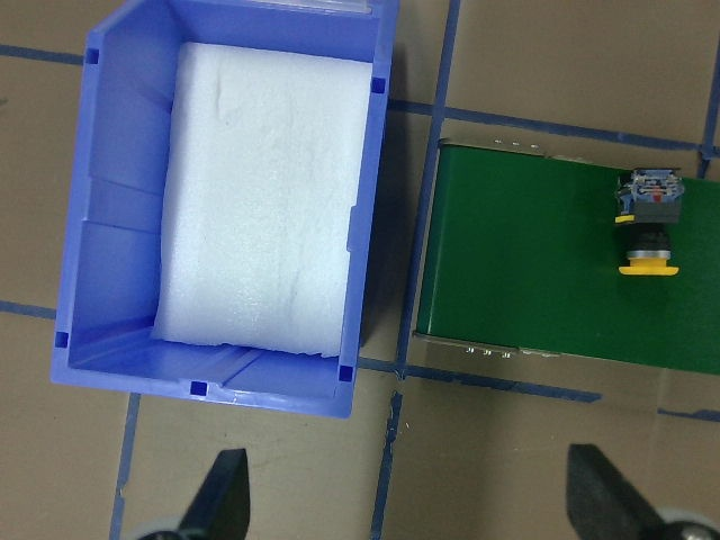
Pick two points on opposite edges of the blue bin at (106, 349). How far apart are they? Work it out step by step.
Real span ≈ 19.8 cm
Opposite edges: (73, 175), (371, 209)
Apparent span = √((371 - 73)² + (209 - 175)²) = 300 px
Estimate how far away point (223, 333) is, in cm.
44.9
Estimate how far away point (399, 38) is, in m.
0.474
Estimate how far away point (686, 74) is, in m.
0.469
